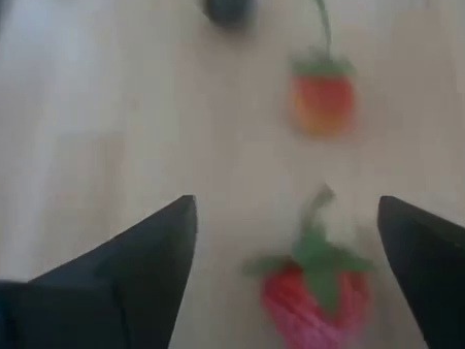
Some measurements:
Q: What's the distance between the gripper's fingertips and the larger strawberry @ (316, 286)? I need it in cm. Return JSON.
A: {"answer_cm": 2.2}
